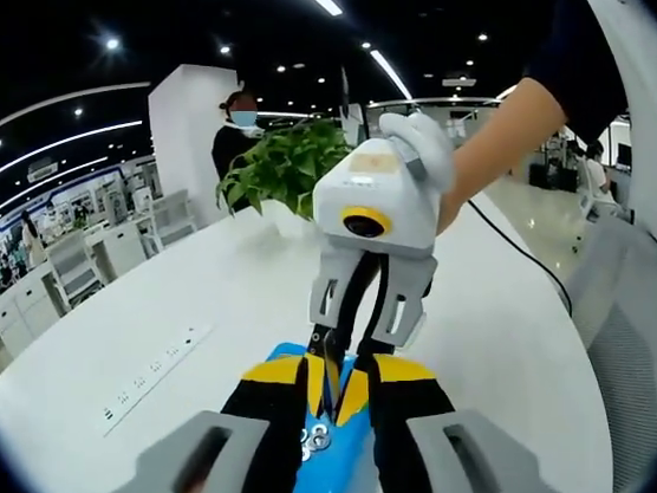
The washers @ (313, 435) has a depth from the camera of 19 cm.
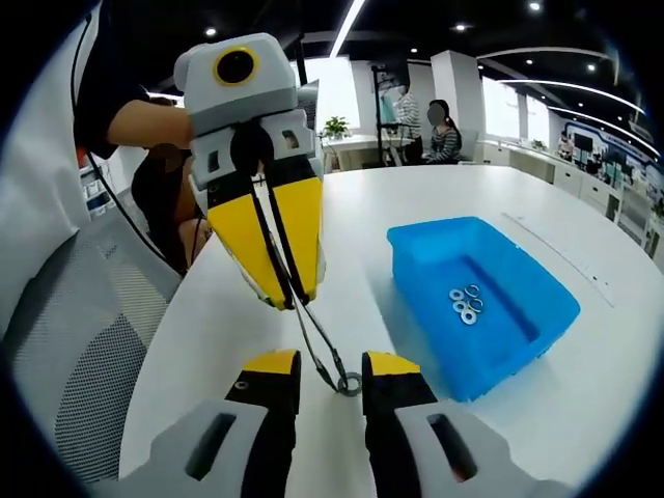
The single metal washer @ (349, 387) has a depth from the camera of 13 cm.
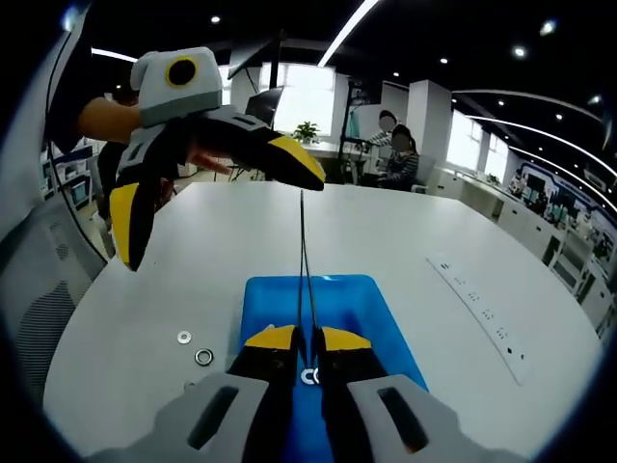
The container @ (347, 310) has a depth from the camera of 21 cm.
